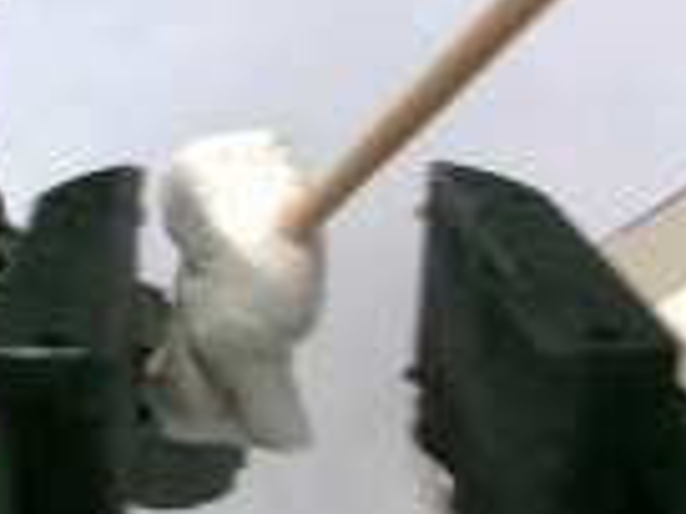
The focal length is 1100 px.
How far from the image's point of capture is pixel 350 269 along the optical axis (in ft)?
0.946

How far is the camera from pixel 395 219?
11.68 inches

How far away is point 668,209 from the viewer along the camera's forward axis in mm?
250

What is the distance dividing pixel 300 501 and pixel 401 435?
0.026 m

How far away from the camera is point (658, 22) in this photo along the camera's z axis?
0.322m

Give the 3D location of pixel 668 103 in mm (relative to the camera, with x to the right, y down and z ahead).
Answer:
(83, -41, 297)

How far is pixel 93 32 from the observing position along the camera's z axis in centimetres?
43.1

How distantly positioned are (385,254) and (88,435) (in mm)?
219

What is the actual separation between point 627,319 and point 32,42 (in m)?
0.410

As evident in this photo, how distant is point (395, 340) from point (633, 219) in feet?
0.207

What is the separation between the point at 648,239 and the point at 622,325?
0.602 ft

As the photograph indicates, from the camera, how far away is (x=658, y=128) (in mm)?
290

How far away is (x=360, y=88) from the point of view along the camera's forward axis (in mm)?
345

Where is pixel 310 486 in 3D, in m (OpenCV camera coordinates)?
(-0.008, 0.049, 0.243)

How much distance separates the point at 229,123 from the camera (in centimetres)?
35.3

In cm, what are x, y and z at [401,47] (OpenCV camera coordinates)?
(1.7, -6.7, 35.4)

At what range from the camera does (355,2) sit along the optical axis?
382 mm
